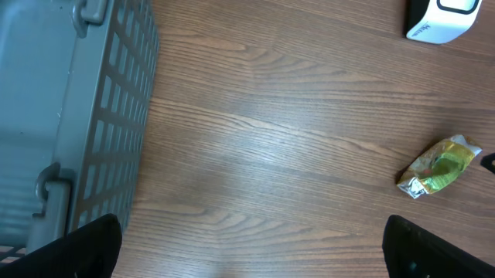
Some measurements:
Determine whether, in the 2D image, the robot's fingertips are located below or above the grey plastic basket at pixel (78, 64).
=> below
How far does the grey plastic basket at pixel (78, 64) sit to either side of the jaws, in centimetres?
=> left: 11.7
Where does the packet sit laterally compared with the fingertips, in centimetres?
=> right: 31.3
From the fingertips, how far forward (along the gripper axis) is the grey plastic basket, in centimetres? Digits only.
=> 10.6
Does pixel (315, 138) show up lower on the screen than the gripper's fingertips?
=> no
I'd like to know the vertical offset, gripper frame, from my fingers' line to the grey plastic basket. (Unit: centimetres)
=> up: 4.3
